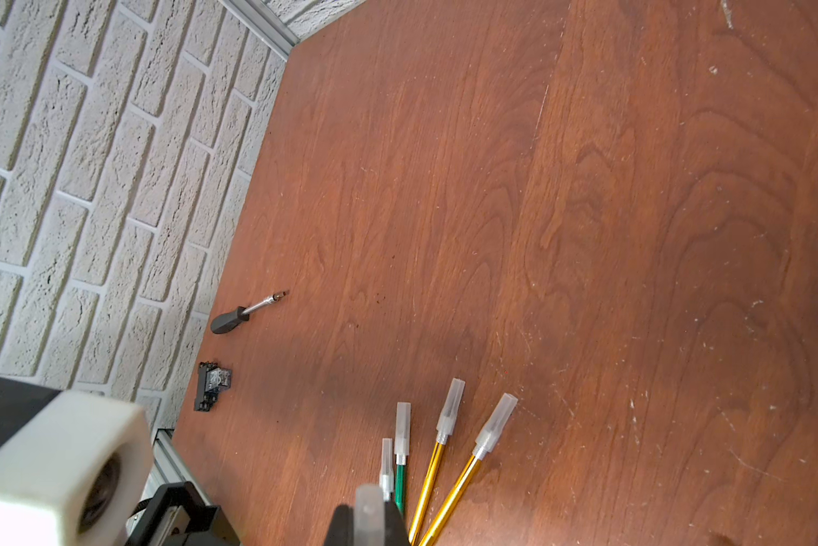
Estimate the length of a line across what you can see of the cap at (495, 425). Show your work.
Real size ≈ 4.8 cm
Endpoints: (476, 457), (513, 396)
Size in pixels = √((513 - 476)² + (457 - 396)²) = 71 px
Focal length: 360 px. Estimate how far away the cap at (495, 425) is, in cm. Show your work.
Depth = focal length · real size / size in pixels = 360 · 4.8 / 71 = 24.3 cm
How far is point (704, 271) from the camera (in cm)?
20.4
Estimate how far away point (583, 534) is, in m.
0.212
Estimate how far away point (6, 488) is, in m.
0.080
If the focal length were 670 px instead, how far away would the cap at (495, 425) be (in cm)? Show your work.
Depth = focal length · real size / size in pixels = 670 · 4.8 / 71 = 45.3 cm
